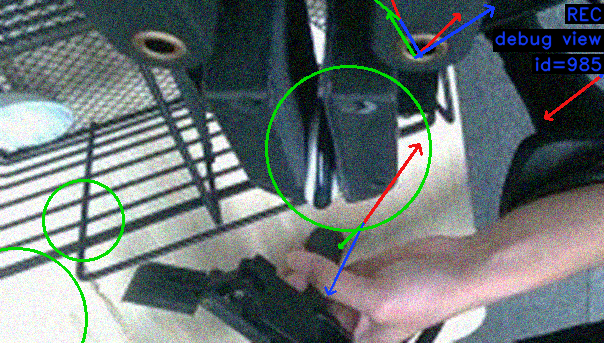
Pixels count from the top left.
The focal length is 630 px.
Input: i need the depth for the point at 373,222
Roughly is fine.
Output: 0.45 meters
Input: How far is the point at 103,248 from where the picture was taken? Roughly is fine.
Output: 0.42 meters
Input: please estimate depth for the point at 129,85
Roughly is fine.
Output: 0.37 meters
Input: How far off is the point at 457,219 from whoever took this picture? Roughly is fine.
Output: 0.47 meters
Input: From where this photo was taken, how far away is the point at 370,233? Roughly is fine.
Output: 0.45 meters
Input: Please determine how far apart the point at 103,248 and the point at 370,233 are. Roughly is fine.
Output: 0.18 meters
